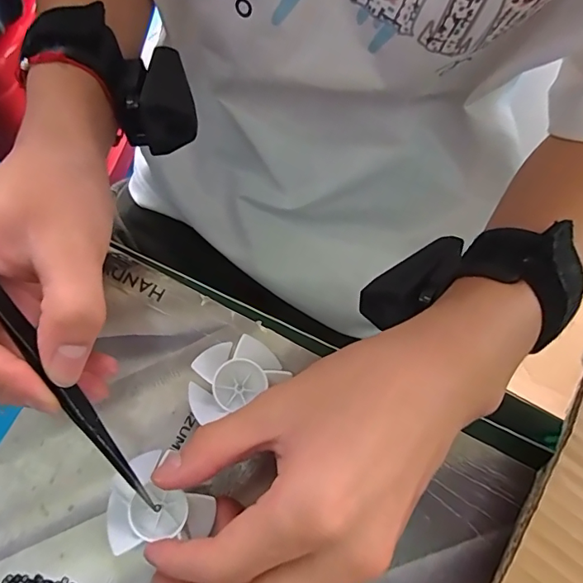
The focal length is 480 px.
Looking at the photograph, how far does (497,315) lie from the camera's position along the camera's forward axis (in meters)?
0.208

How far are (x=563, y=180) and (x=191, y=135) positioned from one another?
20.7cm

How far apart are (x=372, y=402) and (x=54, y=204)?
5.48 inches

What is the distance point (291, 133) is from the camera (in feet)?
1.161

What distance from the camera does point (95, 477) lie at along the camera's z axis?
0.204m

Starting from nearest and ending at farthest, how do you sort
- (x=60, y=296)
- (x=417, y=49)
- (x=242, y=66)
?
(x=60, y=296), (x=417, y=49), (x=242, y=66)

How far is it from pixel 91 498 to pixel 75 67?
20.5 centimetres

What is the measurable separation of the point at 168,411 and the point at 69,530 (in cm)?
6.6

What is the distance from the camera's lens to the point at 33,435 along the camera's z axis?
0.206 m

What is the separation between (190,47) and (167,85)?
6.5 centimetres

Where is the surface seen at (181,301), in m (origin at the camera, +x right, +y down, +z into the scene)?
(-0.057, 0.005, 0.237)

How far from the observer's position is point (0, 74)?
2.013 ft

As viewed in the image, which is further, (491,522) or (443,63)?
(443,63)

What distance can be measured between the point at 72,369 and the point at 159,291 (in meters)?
0.079

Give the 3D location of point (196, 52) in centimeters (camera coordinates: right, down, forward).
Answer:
(-6.4, -15.7, 31.3)

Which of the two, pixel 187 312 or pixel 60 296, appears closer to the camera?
pixel 60 296

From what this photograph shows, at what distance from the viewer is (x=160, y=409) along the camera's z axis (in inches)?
8.57

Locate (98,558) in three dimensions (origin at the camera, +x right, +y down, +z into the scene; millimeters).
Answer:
(-84, 117, 195)

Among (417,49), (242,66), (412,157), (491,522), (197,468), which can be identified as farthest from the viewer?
(412,157)

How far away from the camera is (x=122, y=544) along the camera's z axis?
185mm

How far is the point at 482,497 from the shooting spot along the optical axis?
0.743 ft

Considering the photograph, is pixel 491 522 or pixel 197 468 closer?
pixel 197 468

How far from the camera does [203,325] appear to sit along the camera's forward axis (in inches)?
9.20
